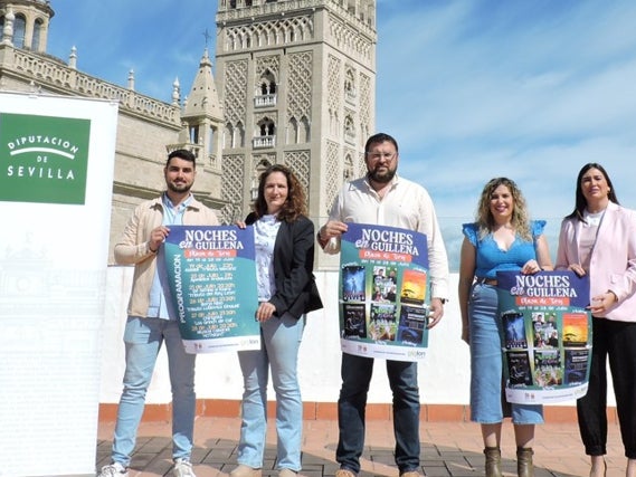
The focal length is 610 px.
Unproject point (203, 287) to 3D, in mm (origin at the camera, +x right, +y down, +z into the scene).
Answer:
(-688, 297, 3688)

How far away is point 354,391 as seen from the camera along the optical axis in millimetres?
3778

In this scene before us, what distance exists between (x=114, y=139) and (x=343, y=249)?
155 cm

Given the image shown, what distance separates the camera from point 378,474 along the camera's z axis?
13.4ft

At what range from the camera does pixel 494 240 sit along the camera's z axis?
3876mm

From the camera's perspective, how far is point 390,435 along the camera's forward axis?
5.47m

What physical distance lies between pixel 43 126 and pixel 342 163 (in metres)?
35.5

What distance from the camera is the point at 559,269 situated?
12.5 feet

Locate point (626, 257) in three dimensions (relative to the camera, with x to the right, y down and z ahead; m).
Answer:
(1.92, 0.12, 3.80)

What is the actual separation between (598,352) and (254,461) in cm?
224

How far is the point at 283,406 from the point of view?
147 inches

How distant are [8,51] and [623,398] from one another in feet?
58.4

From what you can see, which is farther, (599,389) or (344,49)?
(344,49)

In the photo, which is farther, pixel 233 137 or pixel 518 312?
pixel 233 137

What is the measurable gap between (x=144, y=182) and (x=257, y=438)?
1786cm

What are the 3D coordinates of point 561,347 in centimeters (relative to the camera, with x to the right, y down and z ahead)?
(145, 65, 364)

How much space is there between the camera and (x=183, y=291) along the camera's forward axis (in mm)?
3683

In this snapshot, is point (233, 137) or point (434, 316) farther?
point (233, 137)

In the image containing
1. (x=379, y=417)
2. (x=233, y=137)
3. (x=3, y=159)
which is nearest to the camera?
(x=3, y=159)

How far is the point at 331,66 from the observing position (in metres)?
38.6

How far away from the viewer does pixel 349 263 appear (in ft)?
12.1

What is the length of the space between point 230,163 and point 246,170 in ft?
4.47

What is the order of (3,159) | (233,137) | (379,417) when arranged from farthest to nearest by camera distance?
(233,137) → (379,417) → (3,159)
